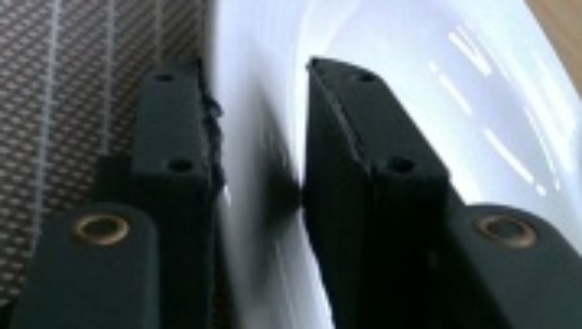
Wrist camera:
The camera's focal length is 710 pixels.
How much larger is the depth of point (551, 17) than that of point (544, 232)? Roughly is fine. 382 millimeters.
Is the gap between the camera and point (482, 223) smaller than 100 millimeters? Yes.
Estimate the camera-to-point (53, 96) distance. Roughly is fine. 118 millimeters.
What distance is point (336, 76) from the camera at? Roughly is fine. 101 millimeters.
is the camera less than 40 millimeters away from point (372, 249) No.
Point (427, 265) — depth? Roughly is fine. 81 millimeters.
